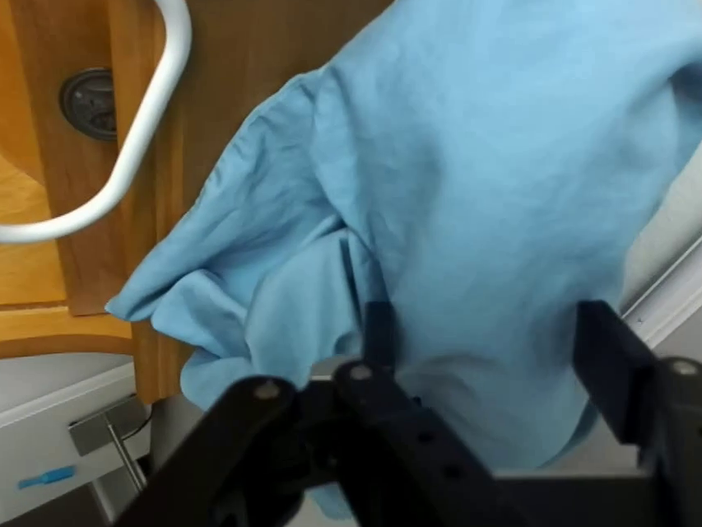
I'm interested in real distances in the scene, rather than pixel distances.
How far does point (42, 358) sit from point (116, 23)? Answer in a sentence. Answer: The distance is about 121.3cm.
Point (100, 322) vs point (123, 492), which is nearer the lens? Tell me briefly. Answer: Point (100, 322), it seems.
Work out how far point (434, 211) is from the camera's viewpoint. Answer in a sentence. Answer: The camera is 15.3cm from point (434, 211).
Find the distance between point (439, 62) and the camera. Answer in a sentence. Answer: It's roughly 14.8cm from the lens.
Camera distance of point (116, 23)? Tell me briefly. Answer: 18.9cm.
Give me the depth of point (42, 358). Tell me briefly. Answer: Depth: 124.2cm.
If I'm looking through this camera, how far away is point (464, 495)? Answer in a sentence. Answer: The depth is 8.1cm.
